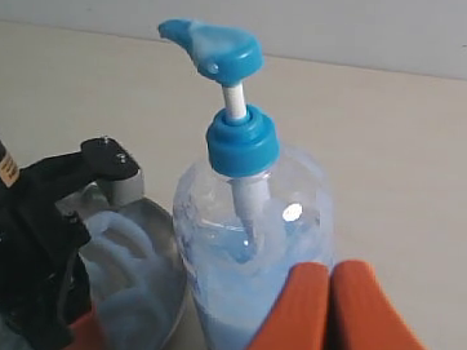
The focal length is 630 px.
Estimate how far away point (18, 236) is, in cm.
37.7
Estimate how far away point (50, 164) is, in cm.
40.7
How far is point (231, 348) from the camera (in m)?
0.360
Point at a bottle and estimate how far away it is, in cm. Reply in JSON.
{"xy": [249, 251], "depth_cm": 32.3}
